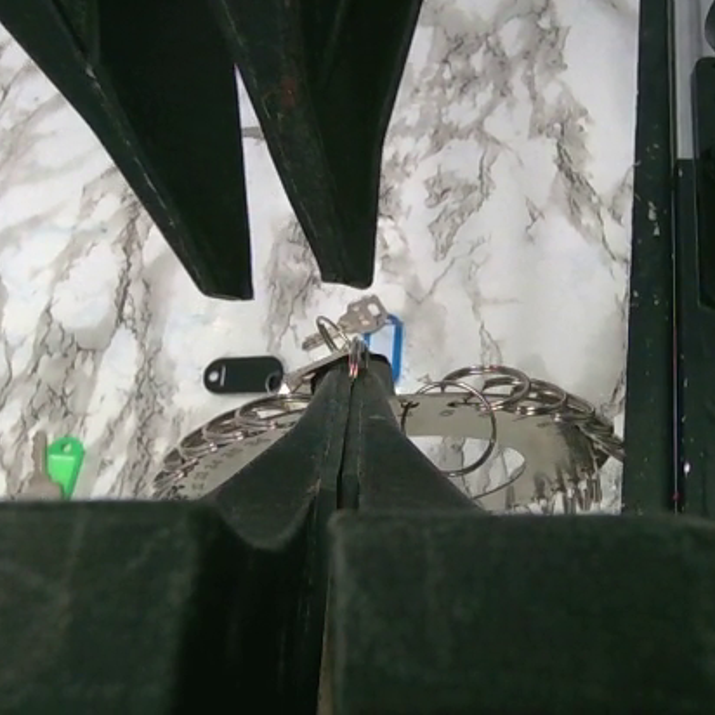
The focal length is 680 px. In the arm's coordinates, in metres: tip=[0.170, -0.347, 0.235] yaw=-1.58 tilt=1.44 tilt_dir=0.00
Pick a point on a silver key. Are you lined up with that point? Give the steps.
Silver key: pixel (365, 316)
Spot straight below the gripper: (417, 581)
Offset right in the picture ≈ -0.026 m
Offset up in the picture ≈ 0.148 m
Picture right, in the arm's axes = (cos(yaw), sin(yaw)) = (cos(-1.58), sin(-1.58)) = (-0.009, -1.000)
Picture up, in the arm's axes = (-sin(yaw), cos(yaw)) = (1.000, -0.009)
Move = offset right × picture right + offset up × picture up = -0.026 × (-0.009, -1.000) + 0.148 × (1.000, -0.009) = (0.148, 0.025) m
New position = tip + move = (0.170, -0.347) + (0.148, 0.025) = (0.318, -0.322) m
Length of the move = √(0.148² + 0.025²) = 0.150 m
Lined up (within 0.02 m)? 0.150 ≥ 0.02, so no
